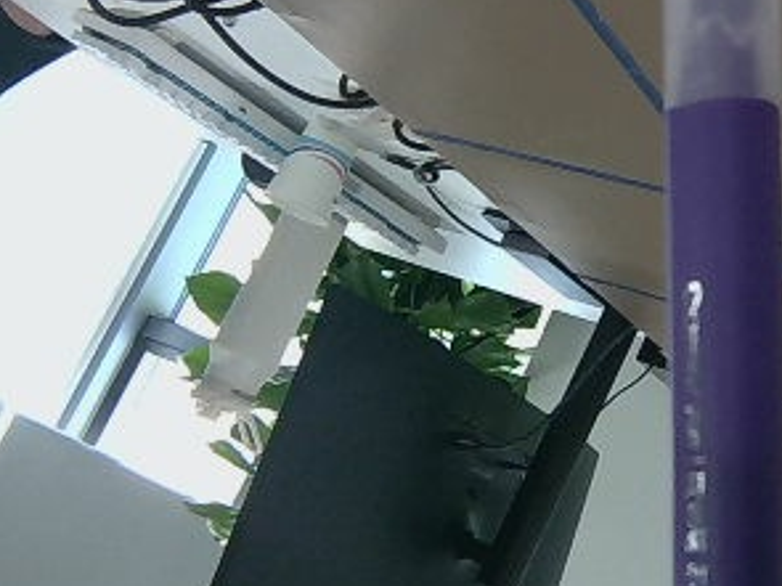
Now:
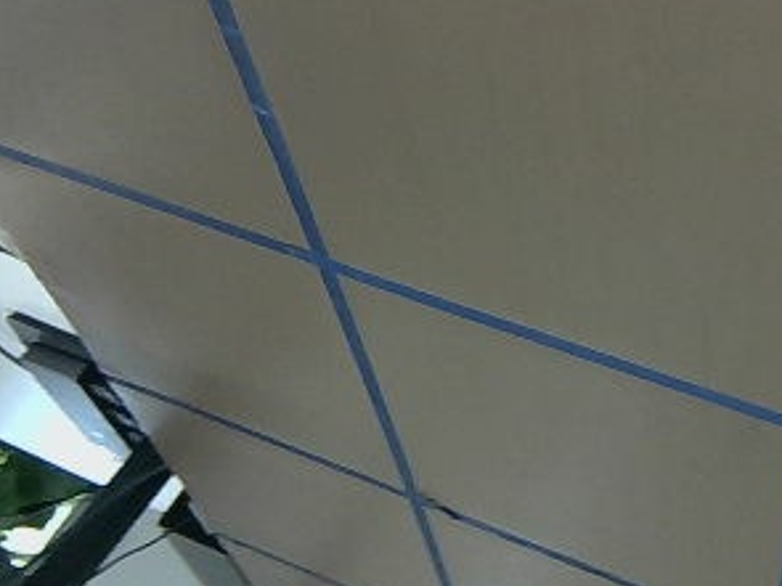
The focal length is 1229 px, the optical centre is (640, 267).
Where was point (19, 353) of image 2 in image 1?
[497, 239]
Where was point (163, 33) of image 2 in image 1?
[578, 76]
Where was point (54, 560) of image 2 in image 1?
[568, 408]
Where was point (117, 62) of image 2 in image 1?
[546, 94]
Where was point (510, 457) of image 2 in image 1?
out of view
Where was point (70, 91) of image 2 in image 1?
[512, 111]
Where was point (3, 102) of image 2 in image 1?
[463, 118]
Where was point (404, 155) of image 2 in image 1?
out of view
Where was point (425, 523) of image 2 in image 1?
out of view
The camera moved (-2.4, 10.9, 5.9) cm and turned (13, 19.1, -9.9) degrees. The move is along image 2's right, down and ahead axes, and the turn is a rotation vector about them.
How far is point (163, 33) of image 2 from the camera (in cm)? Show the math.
In image 1: (578, 76)
Lens distortion: small
With the camera's turn undone = (578, 76) rotated by (-13, -19.1, 9.9) degrees = (159, 308)
Shift in y = 308 - 33 = 275 px
Pixels from centre = 308 - 267 = 41 px
Depth = (focal length × move down - pixels from centre × move ahead) / shift = (1229 × 10.9 - 41 × 5.9) / 275 = (13396.1 - 241.9) / 275 = 13154.2 / 275 = 47.8 cm
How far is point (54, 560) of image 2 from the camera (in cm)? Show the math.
In image 1: (568, 408)
Lens distortion: small
With the camera's turn undone = (568, 408) rotated by (-13, -19.1, 9.9) degrees = (61, 674)
Shift in y = 674 - 560 = 114 px
Pixels from centre = 674 - 267 = 407 px
Depth = (focal length × move down - pixels from centre × move ahead) / shift = (1229 × 10.9 - 407 × 5.9) / 114 = (13396.1 - 2401.3) / 114 = 10994.8 / 114 = 96.4 cm
